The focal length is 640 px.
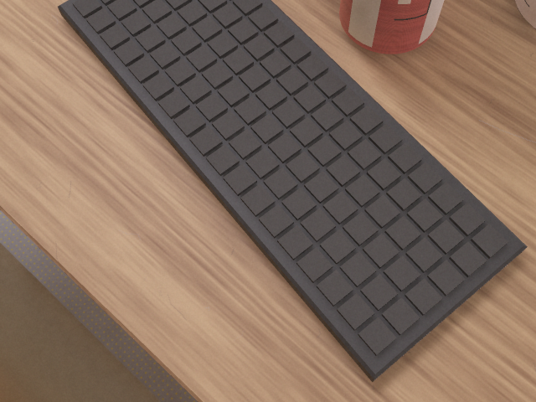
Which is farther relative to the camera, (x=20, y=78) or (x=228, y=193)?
(x=20, y=78)

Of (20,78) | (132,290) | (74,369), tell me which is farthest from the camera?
(20,78)

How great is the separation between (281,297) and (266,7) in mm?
222

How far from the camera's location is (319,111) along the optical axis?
1.449 ft

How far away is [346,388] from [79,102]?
27.5cm

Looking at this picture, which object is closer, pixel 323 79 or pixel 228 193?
pixel 228 193

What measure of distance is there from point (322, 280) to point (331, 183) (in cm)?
6.6

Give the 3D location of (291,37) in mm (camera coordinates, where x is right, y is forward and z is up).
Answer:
(17, 469, 120)

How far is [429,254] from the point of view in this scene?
39.8cm

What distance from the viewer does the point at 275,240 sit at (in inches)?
16.03

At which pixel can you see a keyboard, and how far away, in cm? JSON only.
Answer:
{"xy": [304, 165], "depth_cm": 42.5}

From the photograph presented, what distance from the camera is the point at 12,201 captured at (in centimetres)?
43.8

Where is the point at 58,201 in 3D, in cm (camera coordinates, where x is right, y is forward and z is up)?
(-14.3, 43.7, 0.0)

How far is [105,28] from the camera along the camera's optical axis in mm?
477

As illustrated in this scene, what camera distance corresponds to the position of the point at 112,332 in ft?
3.845

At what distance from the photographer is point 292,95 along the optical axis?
0.451 meters

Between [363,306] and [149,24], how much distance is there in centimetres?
26.0

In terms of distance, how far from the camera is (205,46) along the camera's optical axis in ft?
1.543
